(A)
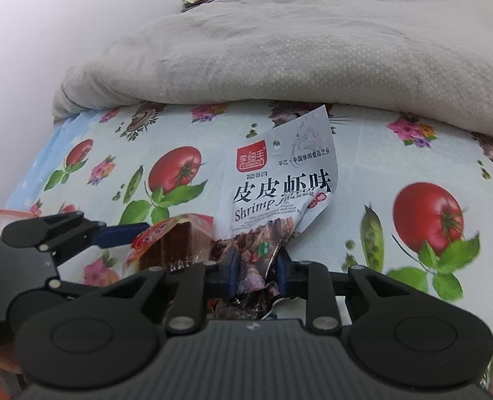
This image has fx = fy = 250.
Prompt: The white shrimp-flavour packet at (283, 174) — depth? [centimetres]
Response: 17.3 centimeters

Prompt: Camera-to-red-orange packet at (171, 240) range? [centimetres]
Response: 14.5 centimeters

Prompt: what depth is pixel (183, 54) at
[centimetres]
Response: 28.9 centimeters

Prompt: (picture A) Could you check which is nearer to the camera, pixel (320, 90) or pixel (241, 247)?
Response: Pixel (241, 247)

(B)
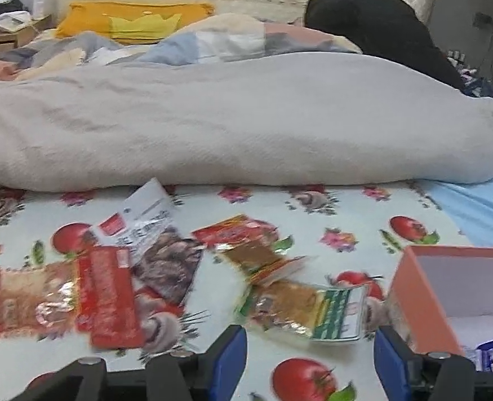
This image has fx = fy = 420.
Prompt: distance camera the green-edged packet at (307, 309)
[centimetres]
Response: 47.8 centimeters

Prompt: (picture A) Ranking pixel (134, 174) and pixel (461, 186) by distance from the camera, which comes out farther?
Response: Pixel (134, 174)

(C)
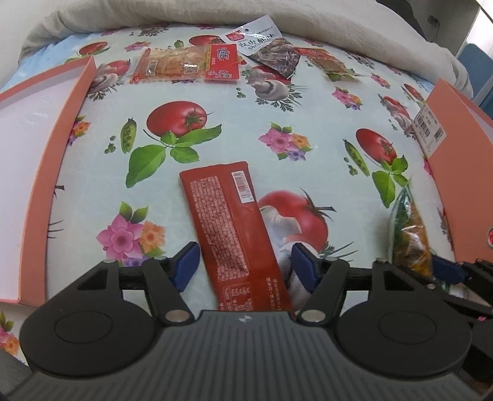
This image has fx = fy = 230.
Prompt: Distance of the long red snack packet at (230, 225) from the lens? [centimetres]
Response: 16.3 centimeters

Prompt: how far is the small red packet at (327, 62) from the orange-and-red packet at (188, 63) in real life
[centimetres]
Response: 27.0 centimeters

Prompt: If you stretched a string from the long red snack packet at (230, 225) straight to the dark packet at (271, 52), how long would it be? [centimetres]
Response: 32.0 centimeters

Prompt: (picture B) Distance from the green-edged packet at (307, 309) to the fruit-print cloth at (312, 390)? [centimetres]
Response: 10.7 centimeters

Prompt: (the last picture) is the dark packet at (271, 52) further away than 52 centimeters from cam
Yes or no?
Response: No

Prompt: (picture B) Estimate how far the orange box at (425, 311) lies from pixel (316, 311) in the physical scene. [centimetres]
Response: 14.1 centimeters

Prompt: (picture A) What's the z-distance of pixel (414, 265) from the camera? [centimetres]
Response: 14.2 centimeters

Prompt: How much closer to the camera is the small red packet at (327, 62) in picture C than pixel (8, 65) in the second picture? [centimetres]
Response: 64.6 centimeters

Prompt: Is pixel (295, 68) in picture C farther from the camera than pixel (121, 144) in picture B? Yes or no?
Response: No

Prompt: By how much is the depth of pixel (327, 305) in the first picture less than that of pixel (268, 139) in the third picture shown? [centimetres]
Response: 17.6 centimeters

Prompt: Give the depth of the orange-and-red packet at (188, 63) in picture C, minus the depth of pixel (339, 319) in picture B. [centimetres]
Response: -15.0 centimeters

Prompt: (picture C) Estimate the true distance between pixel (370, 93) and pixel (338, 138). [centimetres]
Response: 19.4 centimeters

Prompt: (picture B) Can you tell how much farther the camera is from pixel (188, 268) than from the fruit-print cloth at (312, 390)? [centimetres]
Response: 12.0 centimeters

